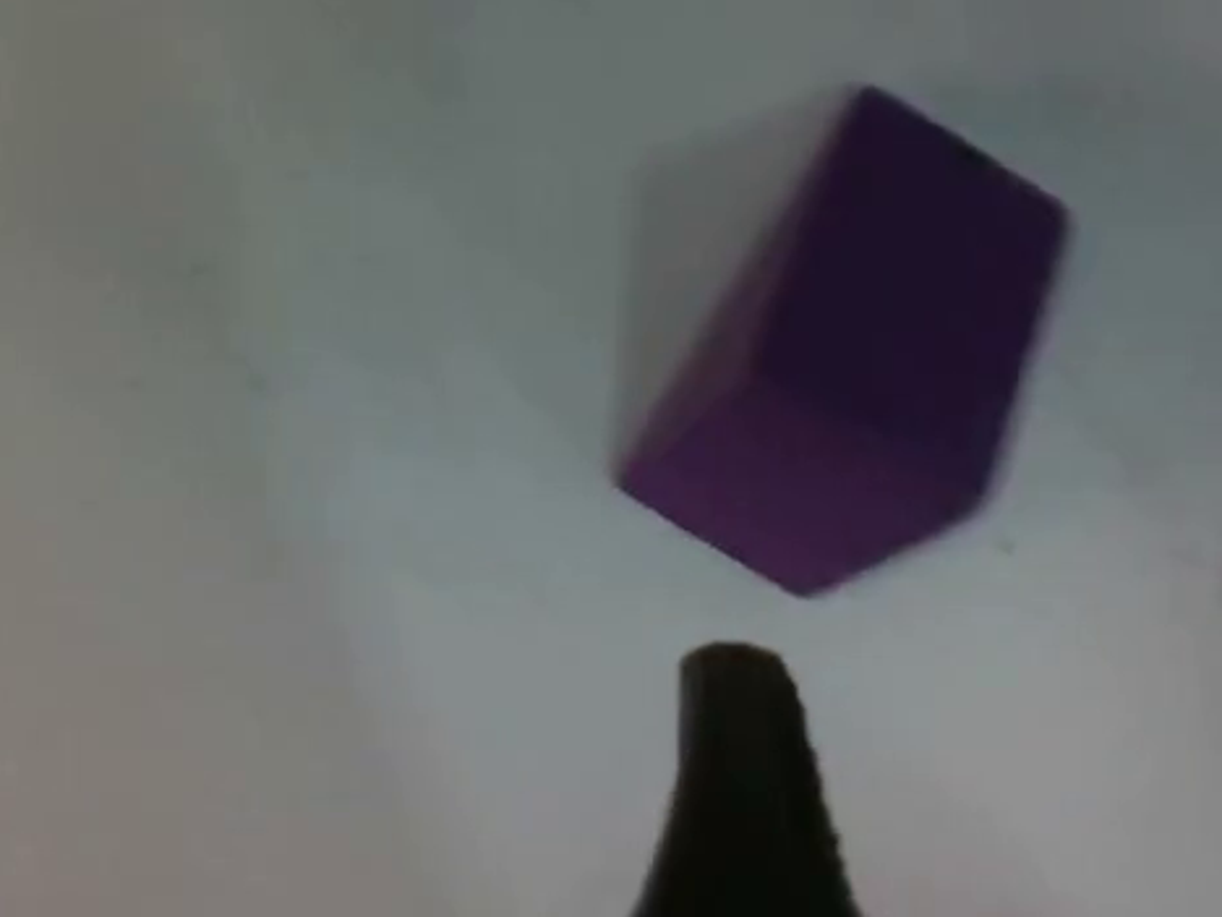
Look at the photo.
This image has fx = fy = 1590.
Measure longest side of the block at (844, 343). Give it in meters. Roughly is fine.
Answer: It comes to about 0.06 m.
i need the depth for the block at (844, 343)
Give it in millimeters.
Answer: Around 168 mm.
